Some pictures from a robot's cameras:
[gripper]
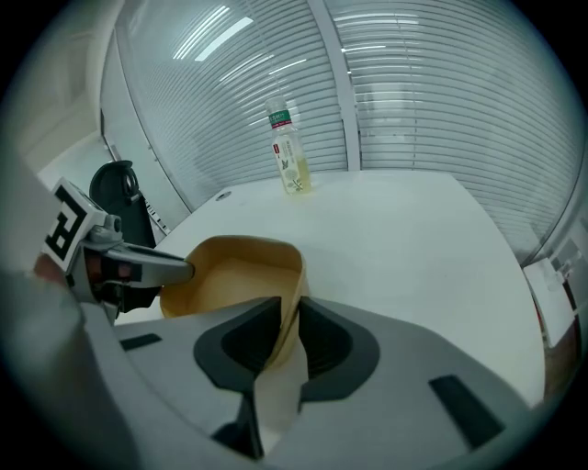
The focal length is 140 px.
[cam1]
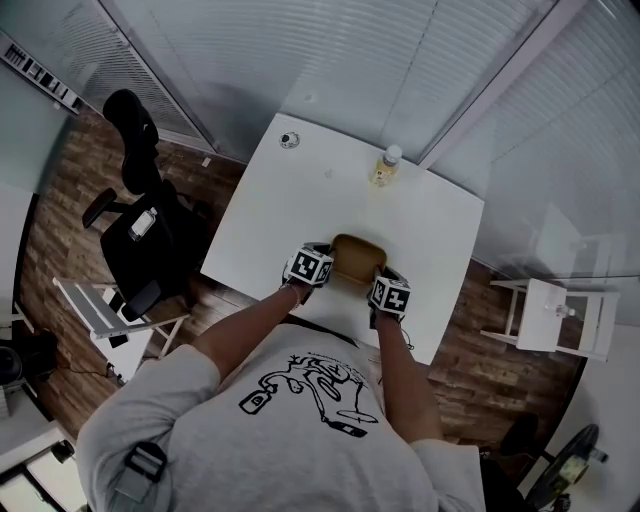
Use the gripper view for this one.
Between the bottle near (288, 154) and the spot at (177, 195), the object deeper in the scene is the spot at (177, 195).
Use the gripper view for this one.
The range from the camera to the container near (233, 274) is 170 millimetres.
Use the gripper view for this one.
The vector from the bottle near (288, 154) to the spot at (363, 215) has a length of 176 millimetres.
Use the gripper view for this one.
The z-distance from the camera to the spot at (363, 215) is 200 millimetres.
